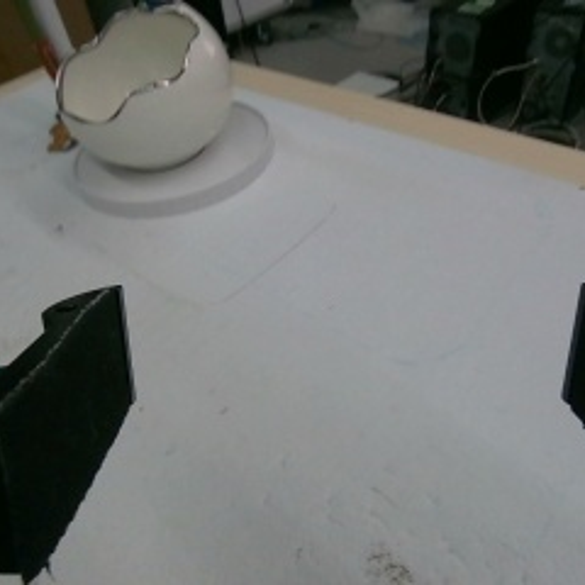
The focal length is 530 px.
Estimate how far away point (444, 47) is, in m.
1.540
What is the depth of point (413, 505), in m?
0.222
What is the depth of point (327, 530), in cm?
21.9
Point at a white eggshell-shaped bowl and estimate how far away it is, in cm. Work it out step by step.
Position in the image: (164, 127)
Edge pixels: (85, 148), (213, 32)
Span in pixels = √((213 − 85)² + (148 − 32)²) = 173 px
Actual span ≈ 12.6 cm
Distance = focal length × actual span / span in pixels = 530 × 12.6 / 173 = 38.6 cm
